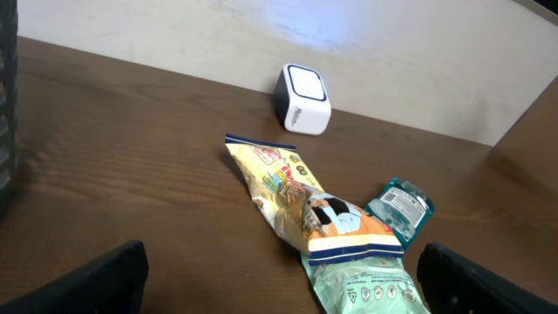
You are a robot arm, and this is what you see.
- camera-to-small teal packet at pixel (404, 208) distance: 37.8 cm
- gripper advance needed to reach the white barcode scanner: 40.7 cm
- the white barcode scanner lateral displacement from the gripper axis: 3.7 cm right
- lateral correction for the small teal packet at pixel (404, 208): right
